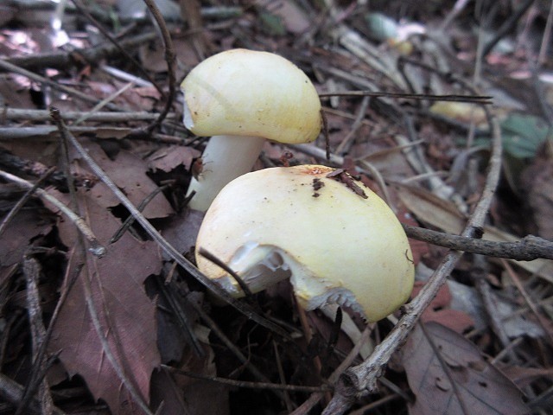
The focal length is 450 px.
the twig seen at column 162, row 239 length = 95 mm.
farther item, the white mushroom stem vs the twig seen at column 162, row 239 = The white mushroom stem.
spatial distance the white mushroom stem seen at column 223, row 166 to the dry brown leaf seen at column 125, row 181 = 36 mm.
